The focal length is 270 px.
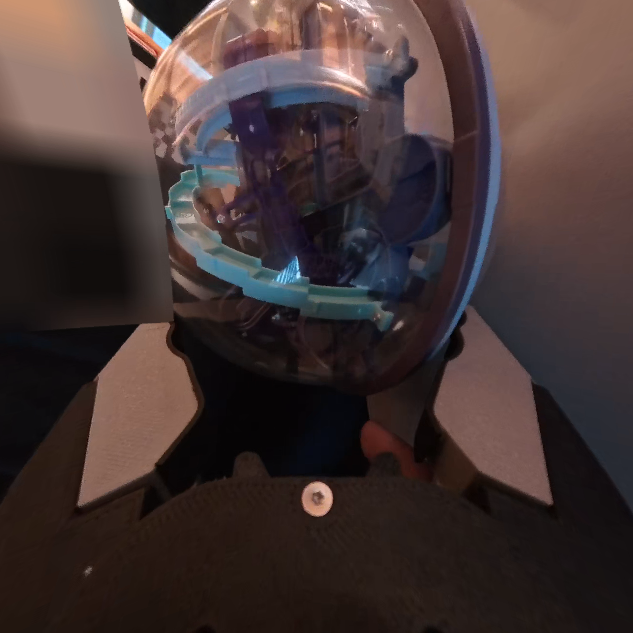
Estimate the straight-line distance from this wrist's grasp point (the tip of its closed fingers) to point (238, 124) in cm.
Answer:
8.8

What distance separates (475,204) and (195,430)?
89mm

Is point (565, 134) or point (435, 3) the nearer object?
point (435, 3)

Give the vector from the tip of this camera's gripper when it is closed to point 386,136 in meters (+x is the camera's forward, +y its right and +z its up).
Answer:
(-0.079, 0.020, 0.036)

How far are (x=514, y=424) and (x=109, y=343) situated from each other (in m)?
0.34

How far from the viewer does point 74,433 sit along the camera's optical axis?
2.54 inches

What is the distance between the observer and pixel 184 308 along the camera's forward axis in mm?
102

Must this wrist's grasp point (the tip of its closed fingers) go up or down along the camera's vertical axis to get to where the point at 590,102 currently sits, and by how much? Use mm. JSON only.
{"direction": "up", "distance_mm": 91}

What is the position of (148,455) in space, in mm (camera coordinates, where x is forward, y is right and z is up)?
(60, -38, -32)

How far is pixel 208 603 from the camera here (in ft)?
0.13

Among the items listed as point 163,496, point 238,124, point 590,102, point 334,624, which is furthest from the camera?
point 590,102

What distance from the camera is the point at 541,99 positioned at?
0.497 ft

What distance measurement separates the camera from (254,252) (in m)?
0.09

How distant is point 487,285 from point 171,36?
270 mm

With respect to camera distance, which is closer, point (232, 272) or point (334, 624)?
point (334, 624)

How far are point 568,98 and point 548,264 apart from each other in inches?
3.79

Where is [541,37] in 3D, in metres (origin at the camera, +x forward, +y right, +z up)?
(0.165, 0.140, 0.173)

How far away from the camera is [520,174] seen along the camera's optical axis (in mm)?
146

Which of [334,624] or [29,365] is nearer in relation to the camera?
[334,624]

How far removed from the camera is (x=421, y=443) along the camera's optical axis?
0.07 m

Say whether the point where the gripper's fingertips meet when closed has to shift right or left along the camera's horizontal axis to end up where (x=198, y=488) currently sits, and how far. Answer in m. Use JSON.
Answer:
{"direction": "left", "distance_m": 0.022}

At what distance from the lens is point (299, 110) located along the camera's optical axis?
0.08 meters

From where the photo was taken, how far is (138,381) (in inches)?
3.11

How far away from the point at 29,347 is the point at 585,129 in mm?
408

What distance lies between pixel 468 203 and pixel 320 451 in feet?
0.46

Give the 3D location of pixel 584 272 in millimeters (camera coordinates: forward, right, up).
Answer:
(111, 112, 18)

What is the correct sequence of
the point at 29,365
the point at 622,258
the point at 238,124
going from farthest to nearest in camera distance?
the point at 29,365, the point at 622,258, the point at 238,124
